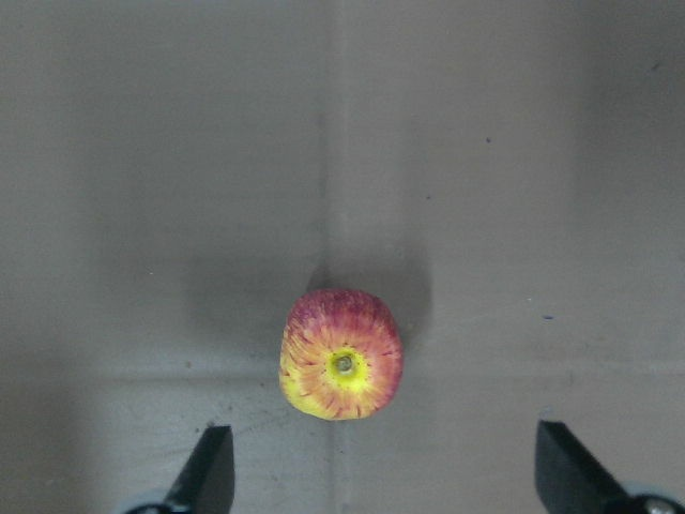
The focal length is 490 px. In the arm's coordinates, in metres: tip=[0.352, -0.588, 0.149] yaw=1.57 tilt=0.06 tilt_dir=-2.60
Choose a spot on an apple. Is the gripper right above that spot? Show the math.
Apple: at (340, 354)
Where the gripper would land: (375, 369)
Gap right in the picture ≈ -0.017 m
Gap up in the picture ≈ 0.007 m
Picture right, in the arm's axes = (cos(yaw), sin(yaw)) = (cos(1.57), sin(1.57)) = (0.001, 1.000)
Picture up, in the arm's axes = (-sin(yaw), cos(yaw)) = (-1.000, 0.001)
Move = gap right * picture right + gap up * picture up = -0.017 * (0.001, 1.000) + 0.007 * (-1.000, 0.001) = (-0.007, -0.017) m
Goal = tip + move = (0.352, -0.588) + (-0.007, -0.017) = (0.345, -0.605) m
Length of the move = sqrt((-0.007)^2 + (-0.017)^2) = 0.018 m
Lined up (within 0.02 m)? 0.018 < 0.02, so yes
